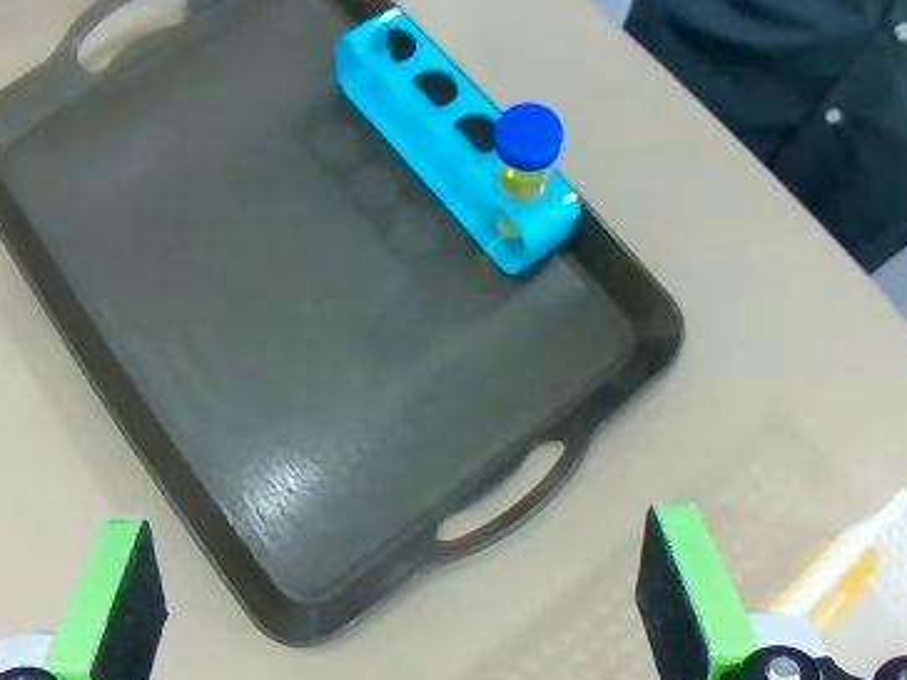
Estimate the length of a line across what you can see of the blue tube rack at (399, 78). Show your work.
True size ≈ 17.4 cm
Edge pixels: (355, 29), (555, 248)
Size in pixels = √((555 - 355)² + (248 - 29)²) = 297 px
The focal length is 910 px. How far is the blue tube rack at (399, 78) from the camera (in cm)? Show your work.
Depth = focal length · true size / size in pixels = 910 · 17.4 / 297 = 53.3 cm
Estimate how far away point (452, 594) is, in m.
0.46
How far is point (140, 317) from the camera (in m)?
0.51
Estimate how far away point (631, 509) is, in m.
0.48
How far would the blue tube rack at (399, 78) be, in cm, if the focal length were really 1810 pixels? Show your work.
Depth = focal length · true size / size in pixels = 1810 · 17.4 / 297 = 106.0 cm
